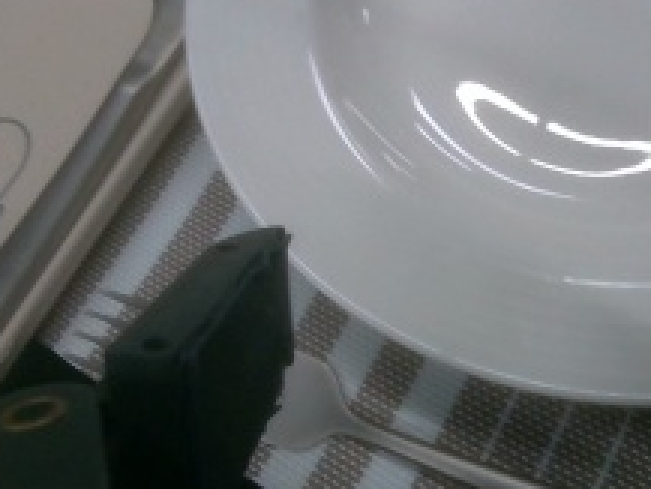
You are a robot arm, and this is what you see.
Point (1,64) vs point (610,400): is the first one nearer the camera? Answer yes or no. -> No
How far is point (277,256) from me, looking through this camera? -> Close to 0.090 m.
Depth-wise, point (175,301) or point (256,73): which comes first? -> Point (175,301) sits closer.
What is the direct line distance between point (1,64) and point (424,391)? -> It's about 0.168 m.
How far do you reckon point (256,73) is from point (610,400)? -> I get 0.107 m.
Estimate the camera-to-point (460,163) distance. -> About 0.151 m from the camera.
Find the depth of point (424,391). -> Roughly 0.154 m.
